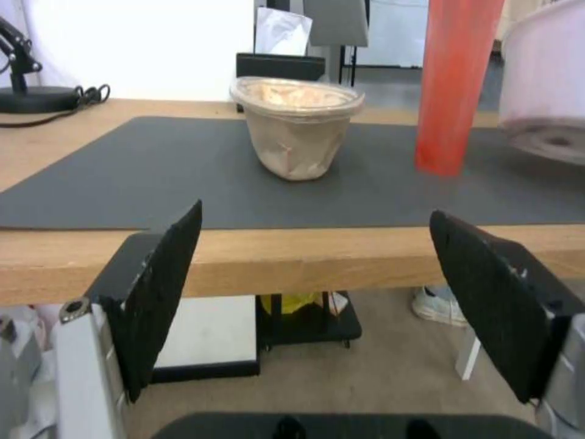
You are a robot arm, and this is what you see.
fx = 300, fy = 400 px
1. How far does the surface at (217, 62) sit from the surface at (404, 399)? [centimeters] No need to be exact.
about 100 centimetres
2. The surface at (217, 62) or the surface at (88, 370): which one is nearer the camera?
the surface at (88, 370)
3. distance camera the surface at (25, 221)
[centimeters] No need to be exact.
about 23 centimetres
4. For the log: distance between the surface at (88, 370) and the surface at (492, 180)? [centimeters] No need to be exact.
about 41 centimetres
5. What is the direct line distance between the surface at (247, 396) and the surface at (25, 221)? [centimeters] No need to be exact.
about 90 centimetres
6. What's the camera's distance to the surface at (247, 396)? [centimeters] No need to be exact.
about 101 centimetres
